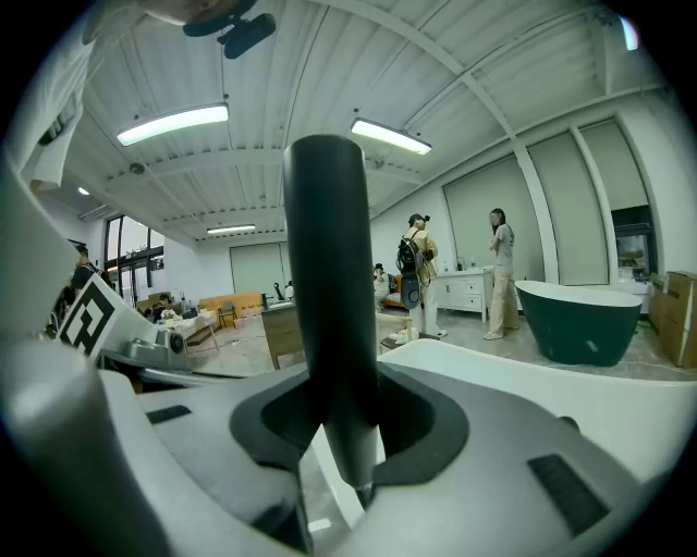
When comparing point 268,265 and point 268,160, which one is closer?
point 268,160

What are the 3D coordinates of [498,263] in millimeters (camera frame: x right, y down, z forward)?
(1785, -180, 1594)

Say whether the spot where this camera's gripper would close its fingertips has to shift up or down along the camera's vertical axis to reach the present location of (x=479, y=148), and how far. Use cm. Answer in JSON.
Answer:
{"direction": "up", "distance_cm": 221.9}

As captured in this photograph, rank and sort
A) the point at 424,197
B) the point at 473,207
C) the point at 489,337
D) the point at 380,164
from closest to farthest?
the point at 489,337 → the point at 380,164 → the point at 473,207 → the point at 424,197

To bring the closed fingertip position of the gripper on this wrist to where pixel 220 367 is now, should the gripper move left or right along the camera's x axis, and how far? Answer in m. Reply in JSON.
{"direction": "left", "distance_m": 1.899}

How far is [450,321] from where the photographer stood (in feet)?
8.285

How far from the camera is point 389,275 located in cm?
414.6

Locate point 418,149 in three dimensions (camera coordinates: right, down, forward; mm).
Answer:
(944, -1797, 1842)

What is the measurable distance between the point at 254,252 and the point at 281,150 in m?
3.547

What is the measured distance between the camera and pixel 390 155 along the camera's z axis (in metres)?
2.404

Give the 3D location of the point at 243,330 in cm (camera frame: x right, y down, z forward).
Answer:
(-283.8, 136.6, 379.8)

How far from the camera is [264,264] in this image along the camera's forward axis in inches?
186.83

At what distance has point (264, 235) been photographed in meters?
4.748

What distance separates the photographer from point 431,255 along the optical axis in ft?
6.166

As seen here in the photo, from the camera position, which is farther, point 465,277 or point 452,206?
point 452,206

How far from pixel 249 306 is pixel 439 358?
17.593 ft

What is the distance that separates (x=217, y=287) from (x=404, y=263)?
17.242 feet

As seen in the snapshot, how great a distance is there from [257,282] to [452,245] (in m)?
5.282

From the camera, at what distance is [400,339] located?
119.1cm

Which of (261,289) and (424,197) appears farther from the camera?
(261,289)

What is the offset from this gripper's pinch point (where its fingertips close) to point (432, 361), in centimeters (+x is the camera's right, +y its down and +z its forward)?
(45.1, 39.7, 67.4)

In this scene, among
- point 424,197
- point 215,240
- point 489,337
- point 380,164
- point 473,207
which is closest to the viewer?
point 489,337

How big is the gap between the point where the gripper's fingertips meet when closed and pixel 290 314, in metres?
1.879

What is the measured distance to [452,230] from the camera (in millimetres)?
3001

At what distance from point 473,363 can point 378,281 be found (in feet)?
11.189

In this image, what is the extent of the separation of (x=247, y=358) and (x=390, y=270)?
13.480 ft

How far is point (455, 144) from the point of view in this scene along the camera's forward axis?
2.049 m
